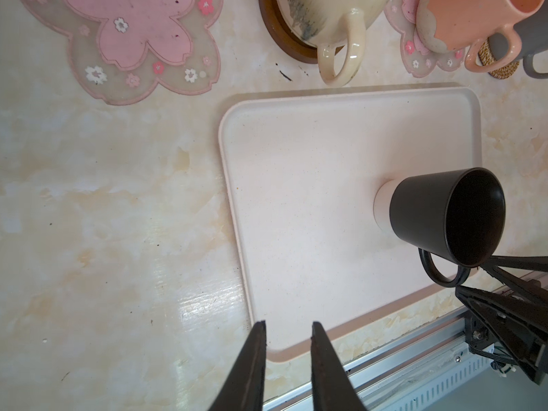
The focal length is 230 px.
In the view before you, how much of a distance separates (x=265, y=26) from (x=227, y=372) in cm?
34.7

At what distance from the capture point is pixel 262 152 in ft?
0.80

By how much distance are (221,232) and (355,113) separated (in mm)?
203

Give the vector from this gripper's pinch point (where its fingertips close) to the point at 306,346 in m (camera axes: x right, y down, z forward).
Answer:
(0.035, 0.109, 0.184)

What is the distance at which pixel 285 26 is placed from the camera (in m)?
0.23

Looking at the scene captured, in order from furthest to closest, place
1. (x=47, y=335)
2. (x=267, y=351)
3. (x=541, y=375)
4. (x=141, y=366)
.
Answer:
(x=267, y=351) → (x=141, y=366) → (x=47, y=335) → (x=541, y=375)

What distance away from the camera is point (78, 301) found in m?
0.21

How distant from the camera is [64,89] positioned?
19.7 centimetres

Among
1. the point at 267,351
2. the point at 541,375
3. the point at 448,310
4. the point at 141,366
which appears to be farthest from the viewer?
the point at 448,310

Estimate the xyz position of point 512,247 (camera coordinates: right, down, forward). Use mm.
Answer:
(428, 71, 387)

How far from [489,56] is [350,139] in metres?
0.27

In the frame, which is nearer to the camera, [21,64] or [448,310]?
[21,64]

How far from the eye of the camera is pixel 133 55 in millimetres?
207

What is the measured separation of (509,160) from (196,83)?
0.49 meters

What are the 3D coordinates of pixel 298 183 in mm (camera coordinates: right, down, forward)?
(28, -24, 259)

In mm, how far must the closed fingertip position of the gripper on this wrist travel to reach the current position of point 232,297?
170

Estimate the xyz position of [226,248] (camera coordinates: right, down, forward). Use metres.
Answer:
(-0.049, 0.042, 0.246)

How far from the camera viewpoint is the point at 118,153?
212 mm

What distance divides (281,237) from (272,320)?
89 millimetres

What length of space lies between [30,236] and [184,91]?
0.555 feet

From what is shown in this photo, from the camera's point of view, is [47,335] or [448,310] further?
[448,310]

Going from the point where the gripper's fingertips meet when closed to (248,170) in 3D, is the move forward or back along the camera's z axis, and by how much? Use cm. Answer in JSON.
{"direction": "forward", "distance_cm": 14.7}

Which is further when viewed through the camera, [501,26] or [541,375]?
[501,26]

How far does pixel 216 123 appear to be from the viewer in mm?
232

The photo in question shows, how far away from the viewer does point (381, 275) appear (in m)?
0.30

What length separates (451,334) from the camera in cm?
36.1

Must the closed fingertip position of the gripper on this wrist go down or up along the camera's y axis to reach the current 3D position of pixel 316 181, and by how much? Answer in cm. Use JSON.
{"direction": "up", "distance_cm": 7.6}
